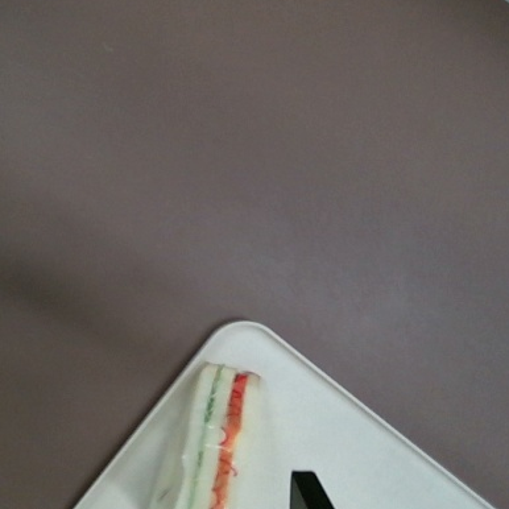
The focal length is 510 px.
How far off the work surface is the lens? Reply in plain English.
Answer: It's 0.418 m up.
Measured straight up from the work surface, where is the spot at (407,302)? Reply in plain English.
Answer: It's 0.000 m up.
